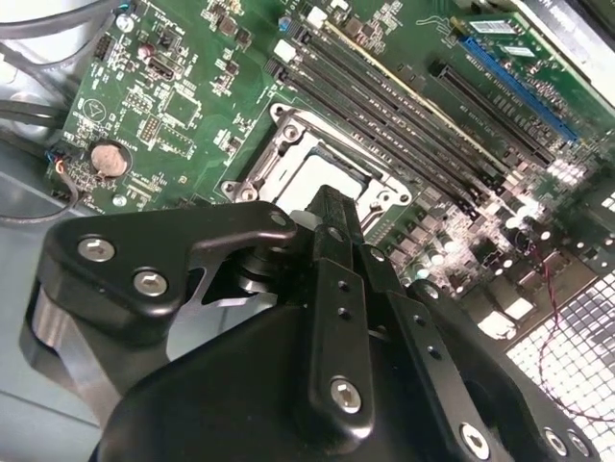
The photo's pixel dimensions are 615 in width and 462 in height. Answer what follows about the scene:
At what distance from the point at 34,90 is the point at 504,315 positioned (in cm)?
32.8

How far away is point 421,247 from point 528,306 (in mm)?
80

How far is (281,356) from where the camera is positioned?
74 millimetres

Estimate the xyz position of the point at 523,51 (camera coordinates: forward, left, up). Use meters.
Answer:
(0.153, -0.089, 0.072)

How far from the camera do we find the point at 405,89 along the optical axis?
7.92 inches

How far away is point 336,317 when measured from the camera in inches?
3.17

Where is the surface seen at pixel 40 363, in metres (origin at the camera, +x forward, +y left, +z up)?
(0.078, 0.055, -0.028)

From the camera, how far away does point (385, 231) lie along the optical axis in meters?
0.25

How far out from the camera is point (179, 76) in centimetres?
20.6

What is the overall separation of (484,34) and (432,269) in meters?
0.15

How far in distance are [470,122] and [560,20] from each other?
3.50 inches

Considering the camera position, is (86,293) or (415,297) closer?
(86,293)

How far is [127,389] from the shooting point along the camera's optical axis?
62 millimetres

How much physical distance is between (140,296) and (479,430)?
6.5 cm

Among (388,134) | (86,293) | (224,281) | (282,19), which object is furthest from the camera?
(388,134)

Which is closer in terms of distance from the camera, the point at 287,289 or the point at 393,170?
the point at 287,289

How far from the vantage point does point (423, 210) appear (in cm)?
24.7

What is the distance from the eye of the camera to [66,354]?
7.1 centimetres

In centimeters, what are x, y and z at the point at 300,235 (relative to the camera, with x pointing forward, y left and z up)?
(11.9, 0.2, -0.2)

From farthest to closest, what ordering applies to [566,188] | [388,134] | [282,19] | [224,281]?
[566,188], [388,134], [282,19], [224,281]

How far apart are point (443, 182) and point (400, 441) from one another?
0.19m

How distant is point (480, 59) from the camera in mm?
200
